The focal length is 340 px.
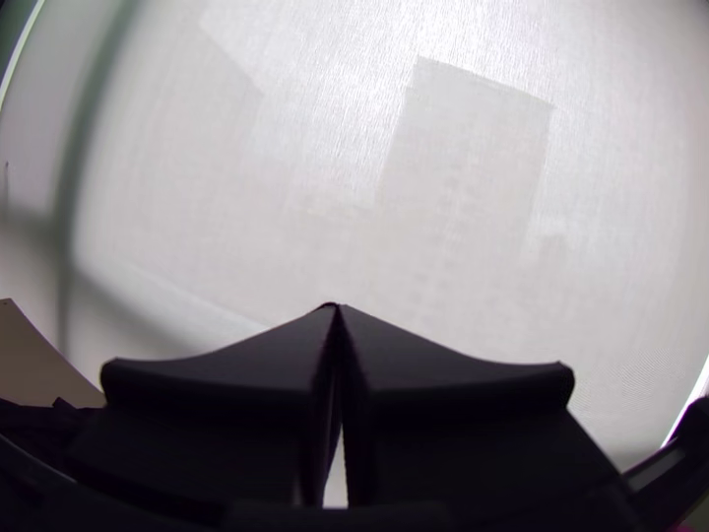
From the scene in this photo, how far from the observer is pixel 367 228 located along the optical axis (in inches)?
16.87

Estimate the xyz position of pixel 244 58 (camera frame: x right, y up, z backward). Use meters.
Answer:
(-0.162, 0.303, -0.412)

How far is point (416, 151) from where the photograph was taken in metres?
0.41

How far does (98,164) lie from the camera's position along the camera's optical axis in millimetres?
467

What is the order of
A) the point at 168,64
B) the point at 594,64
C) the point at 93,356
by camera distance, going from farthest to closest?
the point at 93,356, the point at 168,64, the point at 594,64

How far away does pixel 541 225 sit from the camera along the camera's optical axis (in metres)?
0.40

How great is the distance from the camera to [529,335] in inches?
16.72

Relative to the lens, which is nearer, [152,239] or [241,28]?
[241,28]

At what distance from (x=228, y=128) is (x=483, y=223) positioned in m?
0.37

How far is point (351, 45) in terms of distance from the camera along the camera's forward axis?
0.39 m

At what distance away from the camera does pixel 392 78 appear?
1.292 feet

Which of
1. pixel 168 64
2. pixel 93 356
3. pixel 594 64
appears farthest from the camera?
pixel 93 356

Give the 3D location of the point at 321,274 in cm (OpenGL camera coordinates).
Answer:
(-4.3, -1.1, -44.5)

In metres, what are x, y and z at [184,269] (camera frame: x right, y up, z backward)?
(-0.258, -0.011, -0.472)

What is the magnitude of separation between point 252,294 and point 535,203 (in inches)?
15.95

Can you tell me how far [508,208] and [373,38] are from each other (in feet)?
0.96

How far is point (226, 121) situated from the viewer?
430mm

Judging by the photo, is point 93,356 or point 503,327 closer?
point 503,327

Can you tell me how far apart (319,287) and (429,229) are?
0.16 meters

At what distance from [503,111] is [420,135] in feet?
0.40

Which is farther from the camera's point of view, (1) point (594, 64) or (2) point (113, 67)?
(2) point (113, 67)

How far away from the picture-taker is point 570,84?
359mm

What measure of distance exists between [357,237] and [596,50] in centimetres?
47.8
